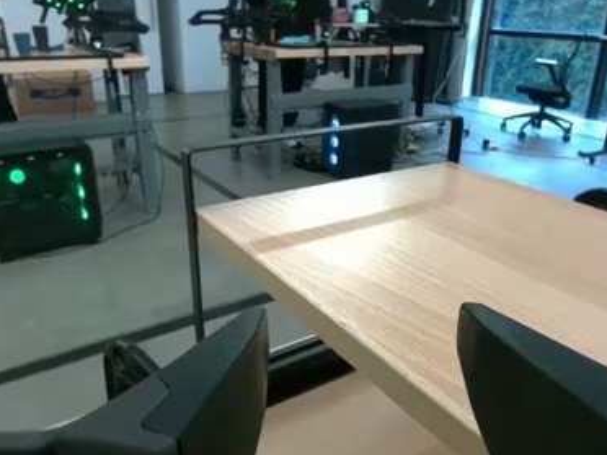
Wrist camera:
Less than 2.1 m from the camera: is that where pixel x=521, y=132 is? No
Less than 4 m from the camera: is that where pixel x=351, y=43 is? Yes
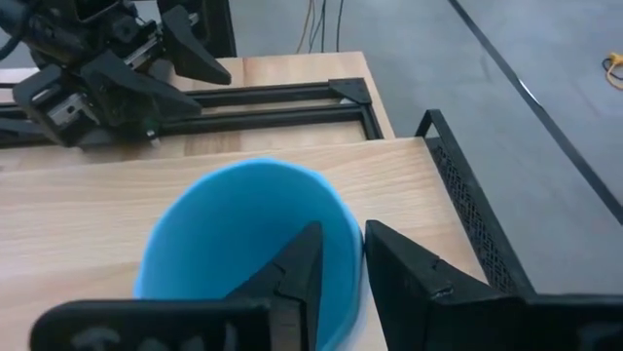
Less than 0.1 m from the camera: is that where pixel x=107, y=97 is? No
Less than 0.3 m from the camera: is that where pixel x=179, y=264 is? Yes
